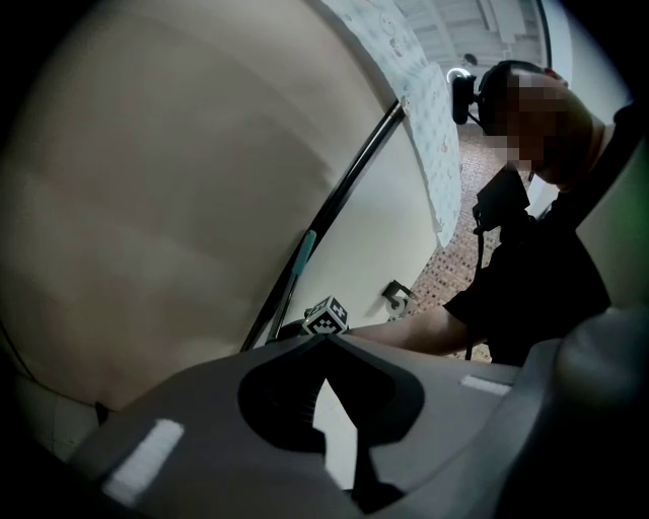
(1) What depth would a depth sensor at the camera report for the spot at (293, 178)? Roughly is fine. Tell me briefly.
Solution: The depth is 254 mm.
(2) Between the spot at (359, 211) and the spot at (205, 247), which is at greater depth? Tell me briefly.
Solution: the spot at (359, 211)
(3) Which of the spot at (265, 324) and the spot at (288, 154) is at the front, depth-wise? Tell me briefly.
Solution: Pretty sure it's the spot at (288, 154).
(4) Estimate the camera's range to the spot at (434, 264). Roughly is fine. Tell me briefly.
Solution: Somewhere near 2115 mm.
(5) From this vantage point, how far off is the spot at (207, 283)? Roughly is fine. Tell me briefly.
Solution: I'd estimate 242 mm.
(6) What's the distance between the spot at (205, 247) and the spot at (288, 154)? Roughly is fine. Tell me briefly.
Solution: 211 mm
